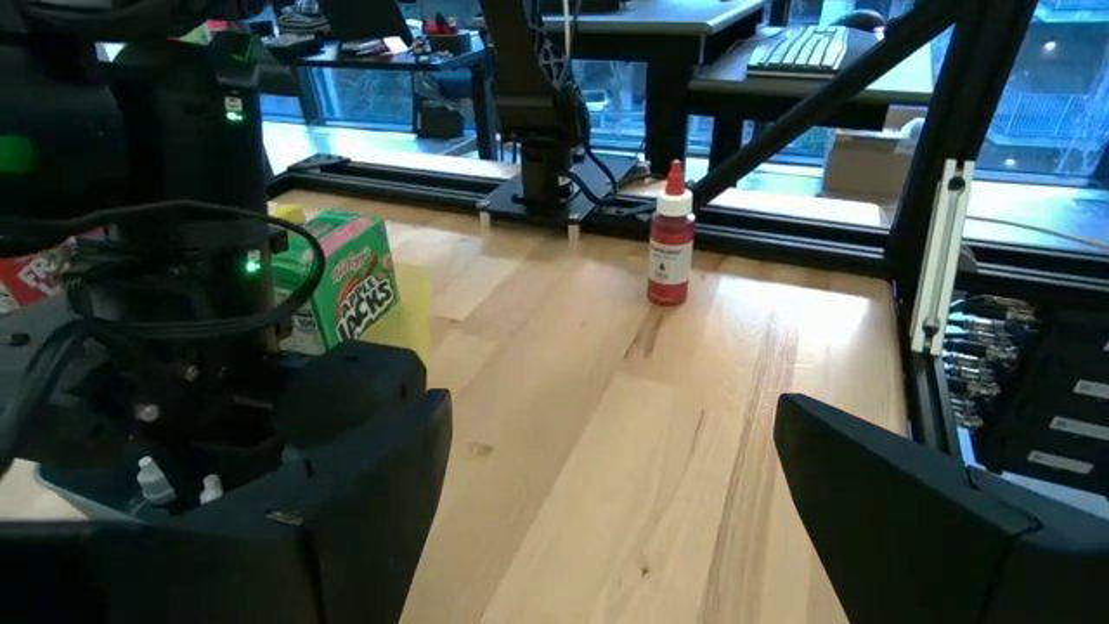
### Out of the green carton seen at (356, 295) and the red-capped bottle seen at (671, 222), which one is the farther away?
red-capped bottle

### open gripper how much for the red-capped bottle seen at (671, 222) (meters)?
0.035

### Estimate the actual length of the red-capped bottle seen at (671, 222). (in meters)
0.117

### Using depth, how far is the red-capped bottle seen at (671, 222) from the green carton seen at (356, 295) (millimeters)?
243

